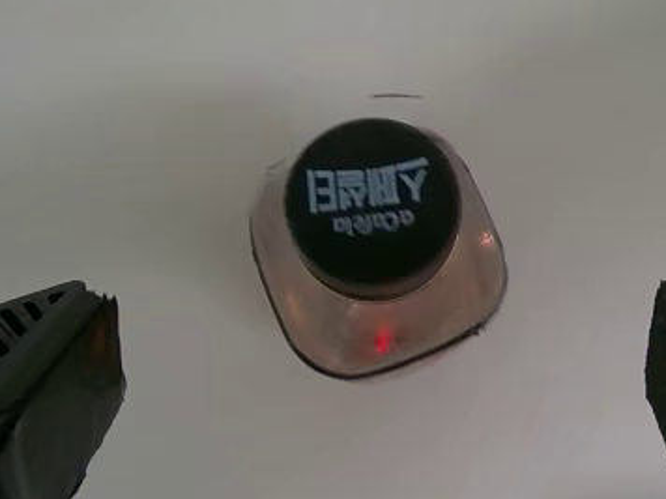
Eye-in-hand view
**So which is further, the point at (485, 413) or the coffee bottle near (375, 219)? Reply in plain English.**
Between the point at (485, 413) and the coffee bottle near (375, 219), the greater distance from the camera belongs to the point at (485, 413).

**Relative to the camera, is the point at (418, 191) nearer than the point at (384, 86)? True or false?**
True.

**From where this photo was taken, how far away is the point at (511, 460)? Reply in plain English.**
The point at (511, 460) appears at a camera distance of 30.2 centimetres.

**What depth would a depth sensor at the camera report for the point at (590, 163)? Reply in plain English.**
In this image, the depth of the point at (590, 163) is roughly 32.6 centimetres.

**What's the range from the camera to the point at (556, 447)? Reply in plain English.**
Relative to the camera, the point at (556, 447) sits at a depth of 30.2 centimetres.

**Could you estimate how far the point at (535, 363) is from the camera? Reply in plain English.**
The depth of the point at (535, 363) is 30.9 centimetres.

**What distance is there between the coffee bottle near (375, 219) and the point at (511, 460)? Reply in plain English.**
Measured in 3D, the distance from the coffee bottle near (375, 219) to the point at (511, 460) is 18.7 centimetres.

